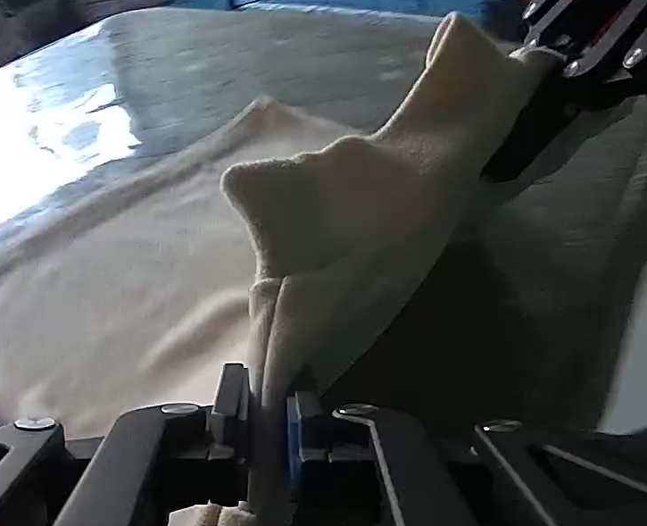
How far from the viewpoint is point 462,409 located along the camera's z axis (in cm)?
25.4

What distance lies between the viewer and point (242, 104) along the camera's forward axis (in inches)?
20.49

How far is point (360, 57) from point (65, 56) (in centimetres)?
35.9

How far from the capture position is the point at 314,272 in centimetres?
17.4

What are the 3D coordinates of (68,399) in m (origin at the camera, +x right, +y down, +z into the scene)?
(-0.108, 0.060, 0.265)

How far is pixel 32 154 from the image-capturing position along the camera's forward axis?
49.2cm

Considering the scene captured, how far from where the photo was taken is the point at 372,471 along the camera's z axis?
108 mm

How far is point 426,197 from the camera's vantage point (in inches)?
7.56

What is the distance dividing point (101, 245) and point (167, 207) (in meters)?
0.05

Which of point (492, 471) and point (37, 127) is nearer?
point (492, 471)

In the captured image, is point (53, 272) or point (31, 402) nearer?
point (31, 402)

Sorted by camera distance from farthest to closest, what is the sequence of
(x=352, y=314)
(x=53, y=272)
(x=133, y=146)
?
(x=133, y=146)
(x=53, y=272)
(x=352, y=314)

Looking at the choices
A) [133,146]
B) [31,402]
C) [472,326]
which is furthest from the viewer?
[133,146]

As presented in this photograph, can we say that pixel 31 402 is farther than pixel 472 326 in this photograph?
No

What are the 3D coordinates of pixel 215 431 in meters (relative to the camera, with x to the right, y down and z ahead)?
(-0.019, 0.030, 0.113)

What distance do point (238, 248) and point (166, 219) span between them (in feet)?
0.19

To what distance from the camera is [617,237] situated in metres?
0.33

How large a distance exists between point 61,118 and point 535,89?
45.1 centimetres

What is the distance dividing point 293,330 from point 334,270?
0.073 feet

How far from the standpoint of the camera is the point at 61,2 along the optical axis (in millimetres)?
2097

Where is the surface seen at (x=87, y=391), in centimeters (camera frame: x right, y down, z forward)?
(-10.0, 5.6, 27.0)

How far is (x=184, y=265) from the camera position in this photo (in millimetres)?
340

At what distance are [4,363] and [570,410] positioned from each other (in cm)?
25.1
